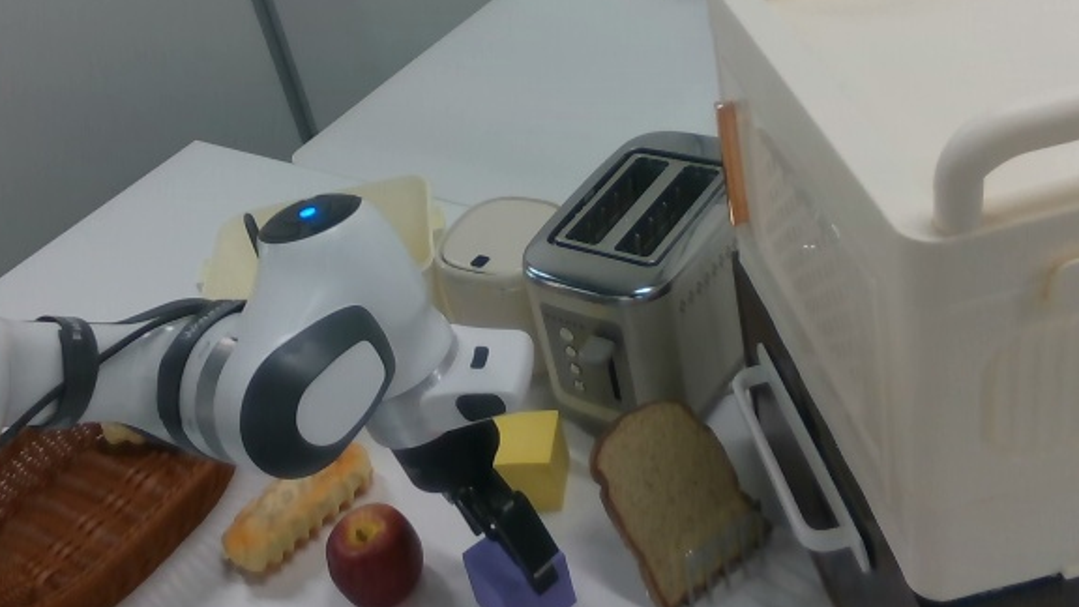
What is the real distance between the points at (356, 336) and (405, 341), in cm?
5.6
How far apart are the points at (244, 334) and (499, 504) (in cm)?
23.3
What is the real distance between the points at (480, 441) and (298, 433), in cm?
17.7
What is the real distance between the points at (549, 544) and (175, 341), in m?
0.301
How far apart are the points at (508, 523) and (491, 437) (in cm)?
6.1
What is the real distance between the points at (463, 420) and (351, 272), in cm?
13.8
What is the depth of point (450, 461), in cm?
79.2
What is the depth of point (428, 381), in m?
0.754
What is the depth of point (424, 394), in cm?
75.6
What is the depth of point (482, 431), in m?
0.804
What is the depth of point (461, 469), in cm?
79.8
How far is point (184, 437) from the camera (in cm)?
71.4
